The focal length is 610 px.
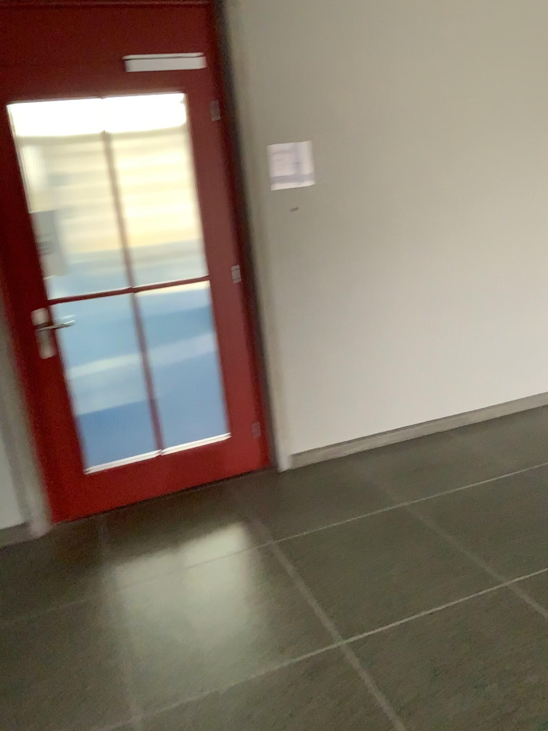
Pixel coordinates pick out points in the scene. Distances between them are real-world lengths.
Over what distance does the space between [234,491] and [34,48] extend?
7.43ft

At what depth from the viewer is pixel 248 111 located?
295 centimetres

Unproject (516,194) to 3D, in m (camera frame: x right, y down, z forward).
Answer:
(1.42, -0.95, 3.52)

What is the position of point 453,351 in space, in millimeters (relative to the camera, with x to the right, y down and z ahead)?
(1086, -37, 3639)

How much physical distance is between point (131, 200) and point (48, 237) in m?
0.42

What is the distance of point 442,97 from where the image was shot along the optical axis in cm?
328

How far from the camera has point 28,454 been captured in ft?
9.60

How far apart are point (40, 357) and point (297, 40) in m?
1.95

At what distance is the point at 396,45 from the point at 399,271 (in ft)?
3.79

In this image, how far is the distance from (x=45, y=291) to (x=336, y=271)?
148cm

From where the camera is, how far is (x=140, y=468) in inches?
124

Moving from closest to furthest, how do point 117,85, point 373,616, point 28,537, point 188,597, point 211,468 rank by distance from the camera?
point 373,616, point 188,597, point 117,85, point 28,537, point 211,468

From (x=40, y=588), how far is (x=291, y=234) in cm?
201

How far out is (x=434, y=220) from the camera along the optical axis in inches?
135

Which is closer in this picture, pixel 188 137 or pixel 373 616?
pixel 373 616

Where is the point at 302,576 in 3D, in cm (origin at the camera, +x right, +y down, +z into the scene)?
(12, 87, 240)

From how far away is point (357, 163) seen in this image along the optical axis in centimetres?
319

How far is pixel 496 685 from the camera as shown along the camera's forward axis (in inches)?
70.4

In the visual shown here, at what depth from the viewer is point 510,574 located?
2.26 meters

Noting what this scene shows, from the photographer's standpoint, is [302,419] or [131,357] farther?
[302,419]

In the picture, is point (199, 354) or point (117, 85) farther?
point (199, 354)

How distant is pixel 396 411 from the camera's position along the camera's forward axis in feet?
11.8

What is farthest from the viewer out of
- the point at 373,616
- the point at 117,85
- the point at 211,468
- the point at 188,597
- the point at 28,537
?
the point at 211,468
